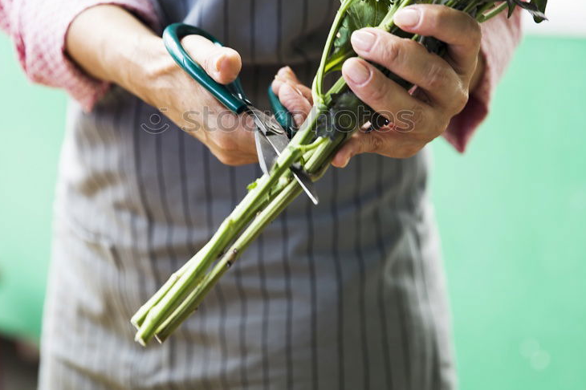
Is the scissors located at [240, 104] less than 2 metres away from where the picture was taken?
Yes
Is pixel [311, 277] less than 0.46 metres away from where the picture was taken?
No
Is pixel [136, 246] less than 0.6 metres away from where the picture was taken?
No
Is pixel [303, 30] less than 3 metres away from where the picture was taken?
Yes
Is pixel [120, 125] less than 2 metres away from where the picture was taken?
Yes
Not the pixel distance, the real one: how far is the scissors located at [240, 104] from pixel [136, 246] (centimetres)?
29.9
